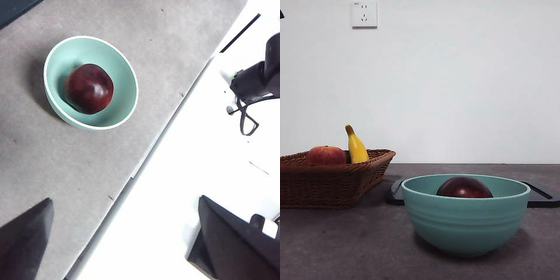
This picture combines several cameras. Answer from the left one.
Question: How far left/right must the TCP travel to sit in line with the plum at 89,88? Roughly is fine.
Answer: 2 inches left to line up with the plum at 89,88.

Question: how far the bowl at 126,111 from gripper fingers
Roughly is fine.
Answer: roughly 9 inches

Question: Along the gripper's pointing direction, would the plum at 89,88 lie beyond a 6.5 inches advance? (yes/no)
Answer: Yes

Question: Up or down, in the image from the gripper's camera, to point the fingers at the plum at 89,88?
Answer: Up, toward the plum at 89,88.

